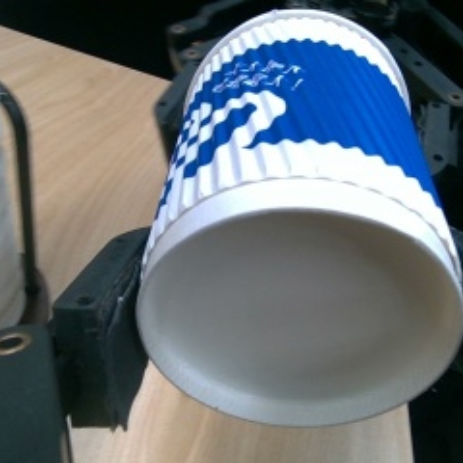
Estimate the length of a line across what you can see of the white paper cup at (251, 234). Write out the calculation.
True size ≈ 5.3 cm
Edges: (143, 269), (430, 179)
Size in the image = √((430 − 143)² + (269 − 179)²) = 301 px
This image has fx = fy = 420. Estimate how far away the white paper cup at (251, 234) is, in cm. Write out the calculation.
Distance from the camera = focal length × true size ÷ size in the image = 420 × 5.3 ÷ 301 = 7.4 cm
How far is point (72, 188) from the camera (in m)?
0.333
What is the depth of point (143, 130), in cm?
42.8
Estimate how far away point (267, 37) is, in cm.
9.6
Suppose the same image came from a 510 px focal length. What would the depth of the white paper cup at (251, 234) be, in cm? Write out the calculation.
Distance from the camera = focal length × true size ÷ size in the image = 510 × 5.3 ÷ 301 = 9.0 cm
